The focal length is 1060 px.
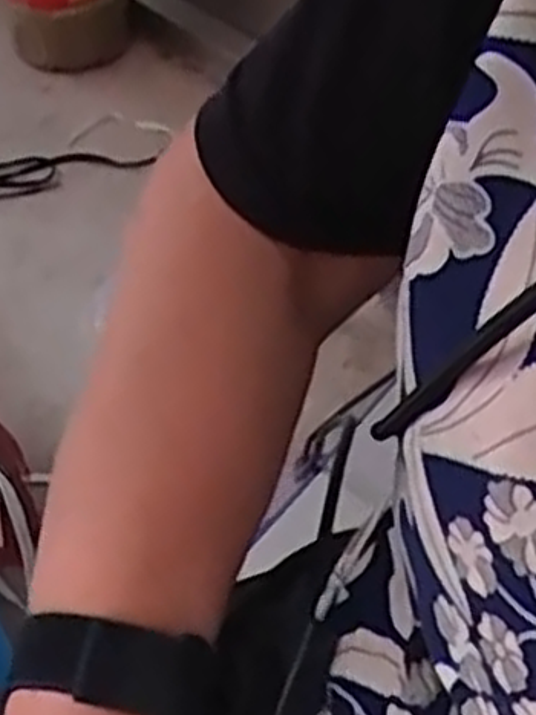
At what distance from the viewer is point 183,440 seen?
0.321 metres

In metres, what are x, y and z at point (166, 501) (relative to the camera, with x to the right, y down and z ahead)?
(-0.030, 0.043, 0.313)

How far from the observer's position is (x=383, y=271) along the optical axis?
0.357m

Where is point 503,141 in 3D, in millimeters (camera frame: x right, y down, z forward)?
(56, -51, 255)

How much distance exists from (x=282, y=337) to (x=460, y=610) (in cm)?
11.8

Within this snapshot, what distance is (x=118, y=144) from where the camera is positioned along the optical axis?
1.307 metres

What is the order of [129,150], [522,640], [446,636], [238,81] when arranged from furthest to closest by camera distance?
[129,150] → [238,81] → [446,636] → [522,640]

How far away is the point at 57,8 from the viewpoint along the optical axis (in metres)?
1.380

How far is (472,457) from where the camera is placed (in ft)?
0.846

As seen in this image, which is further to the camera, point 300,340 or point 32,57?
point 32,57

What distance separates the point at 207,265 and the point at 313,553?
167 mm

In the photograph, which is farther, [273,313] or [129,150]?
[129,150]

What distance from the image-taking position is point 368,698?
1.037 ft

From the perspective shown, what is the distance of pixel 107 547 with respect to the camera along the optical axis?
30.0 cm

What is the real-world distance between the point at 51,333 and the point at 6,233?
0.627 ft

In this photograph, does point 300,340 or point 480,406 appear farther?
point 300,340

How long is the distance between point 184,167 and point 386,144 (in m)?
0.077

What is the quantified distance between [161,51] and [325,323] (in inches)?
46.24

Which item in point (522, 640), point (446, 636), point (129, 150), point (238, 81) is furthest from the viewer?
point (129, 150)

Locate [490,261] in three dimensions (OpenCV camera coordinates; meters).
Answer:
(0.054, -0.024, 0.262)

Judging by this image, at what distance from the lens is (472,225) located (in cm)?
26.5

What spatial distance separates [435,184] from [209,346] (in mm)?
89

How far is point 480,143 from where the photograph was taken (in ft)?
0.852
